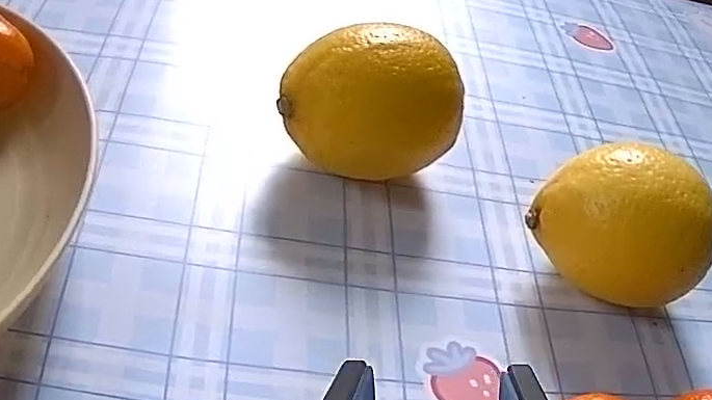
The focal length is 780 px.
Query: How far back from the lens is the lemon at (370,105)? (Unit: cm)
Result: 24.3 cm from the camera.
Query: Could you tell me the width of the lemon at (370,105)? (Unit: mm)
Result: 60 mm, roughly.
